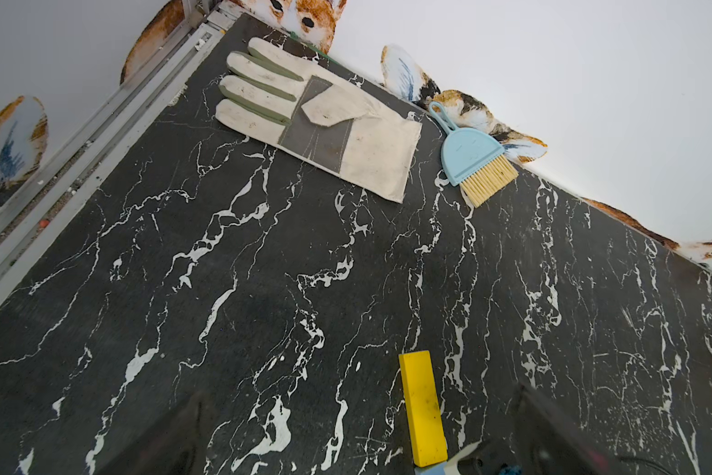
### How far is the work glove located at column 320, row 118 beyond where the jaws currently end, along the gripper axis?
The work glove located at column 320, row 118 is 13.4in ahead.

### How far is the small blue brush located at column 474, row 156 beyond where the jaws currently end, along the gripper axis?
The small blue brush located at column 474, row 156 is 14.9in ahead.

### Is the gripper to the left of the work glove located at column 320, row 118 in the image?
no

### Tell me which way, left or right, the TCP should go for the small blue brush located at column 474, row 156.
Confirmed: right.

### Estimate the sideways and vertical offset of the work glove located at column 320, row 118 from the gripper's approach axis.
Move the gripper 2.2in left and 1.2in up.

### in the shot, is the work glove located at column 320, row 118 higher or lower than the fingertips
The work glove located at column 320, row 118 is higher in the shot.

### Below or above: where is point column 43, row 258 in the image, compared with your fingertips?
Point column 43, row 258 appears above the fingertips in the image.

